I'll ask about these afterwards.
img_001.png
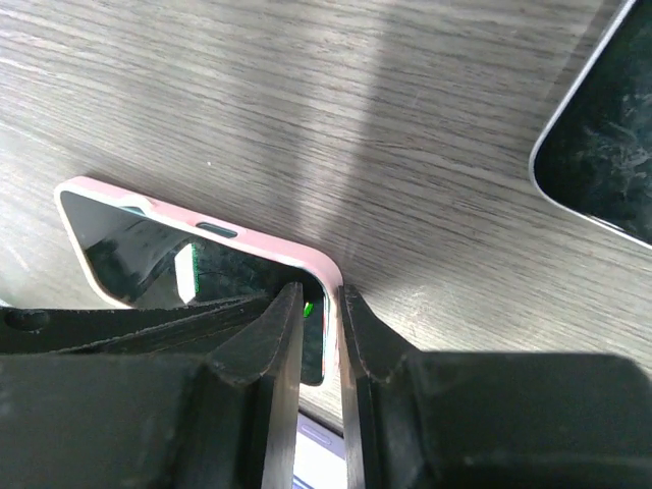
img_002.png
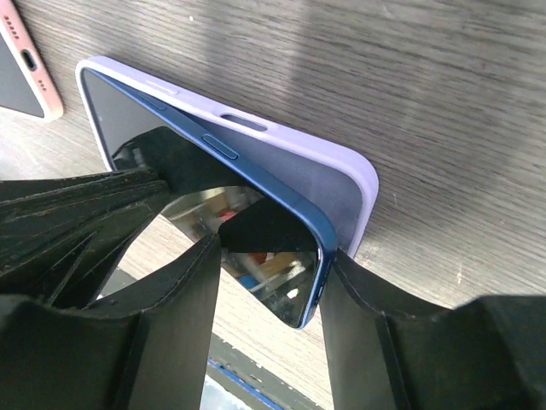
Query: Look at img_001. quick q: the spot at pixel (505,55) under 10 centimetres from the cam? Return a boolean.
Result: true
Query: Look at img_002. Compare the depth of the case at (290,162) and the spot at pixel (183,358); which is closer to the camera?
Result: the spot at pixel (183,358)
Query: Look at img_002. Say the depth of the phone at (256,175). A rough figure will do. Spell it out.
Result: twelve centimetres
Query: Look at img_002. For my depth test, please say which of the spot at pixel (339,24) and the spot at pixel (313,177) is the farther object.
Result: the spot at pixel (313,177)
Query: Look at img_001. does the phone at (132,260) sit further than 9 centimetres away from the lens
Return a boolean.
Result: true
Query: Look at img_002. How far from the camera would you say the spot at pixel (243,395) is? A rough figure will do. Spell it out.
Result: thirty-four centimetres
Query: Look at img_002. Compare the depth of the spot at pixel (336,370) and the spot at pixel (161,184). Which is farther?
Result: the spot at pixel (161,184)
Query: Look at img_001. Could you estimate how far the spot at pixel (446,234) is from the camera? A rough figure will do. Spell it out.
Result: ten centimetres
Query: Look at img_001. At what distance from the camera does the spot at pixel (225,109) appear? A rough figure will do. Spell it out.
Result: eleven centimetres
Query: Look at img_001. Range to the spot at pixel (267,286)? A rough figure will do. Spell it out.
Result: fifteen centimetres
